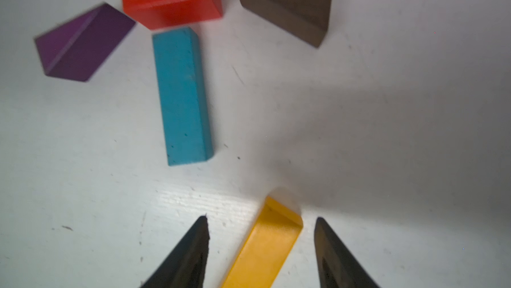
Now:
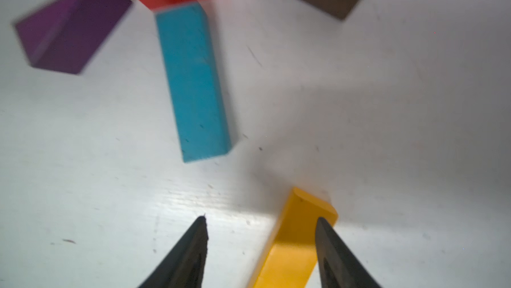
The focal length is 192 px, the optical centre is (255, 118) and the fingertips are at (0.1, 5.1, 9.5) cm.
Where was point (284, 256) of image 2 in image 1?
[251, 259]
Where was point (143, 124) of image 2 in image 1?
[137, 129]
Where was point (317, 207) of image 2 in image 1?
[284, 217]
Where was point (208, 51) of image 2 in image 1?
[196, 69]
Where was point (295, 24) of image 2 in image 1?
[274, 48]
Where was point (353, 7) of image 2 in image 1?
[324, 37]
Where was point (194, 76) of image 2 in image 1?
[181, 90]
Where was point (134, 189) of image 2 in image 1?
[125, 186]
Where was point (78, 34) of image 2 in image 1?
[86, 49]
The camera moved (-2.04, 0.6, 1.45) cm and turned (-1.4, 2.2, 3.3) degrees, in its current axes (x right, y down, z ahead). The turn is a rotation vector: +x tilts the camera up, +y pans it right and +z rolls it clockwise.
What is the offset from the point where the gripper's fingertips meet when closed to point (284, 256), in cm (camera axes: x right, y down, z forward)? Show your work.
Match in image 1: (251, 259)
Lens distortion: small
Without the rotation = (251, 259) rotated by (1.4, -2.2, -3.3) degrees = (252, 252)
Disparity in x = 252 - 284 = -32 px
Pixels from centre = 252 - 255 = -3 px
Depth = (focal length · move right - pixels from centre · move ahead) / disparity = (192 · (-2.04) - (-3) · 1.45) / (-32) = (-391.68 - (-4.35)) / (-32) = -387.33 / (-32) = 12.1 cm
Right of the camera ≈ 1.8 cm
Down from the camera ≈ 8.1 cm
From the fingertips = (right, down, depth) - fingertips = (1.8, 8.1, 12.1) - (0.1, 5.1, 9.5) = (1.7, 3.0, 2.6) cm
Between the fingers? no
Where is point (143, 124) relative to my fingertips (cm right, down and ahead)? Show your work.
Match in image 1: (137, 129)
Lens distortion: small
Without the rotation = (137, 129) rotated by (1.4, -2.2, -3.3) degrees = (128, 132)
Disparity in x = 128 - 143 = -15 px
Pixels from centre = 128 - 255 = -127 px
Depth = (focal length · move right - pixels from centre · move ahead) / disparity = (192 · (-2.04) - (-127) · 1.45) / (-15) = (-391.68 - (-184.15)) / (-15) = -207.53 / (-15) = 13.8 cm
Right of the camera = (x - centre x) · depth / focal length = (143 - 255) · 13.8 / 192 = -8.1 cm
Down from the camera = (y - centre y) · depth / focal length = (124 - 118) · 13.8 / 192 = 0.4 cm
From the fingertips = (right, down, depth) - fingertips = (-8.1, 0.4, 13.8) - (0.1, 5.1, 9.5) = (-8.2, -4.7, 4.3) cm
Between the fingers? no
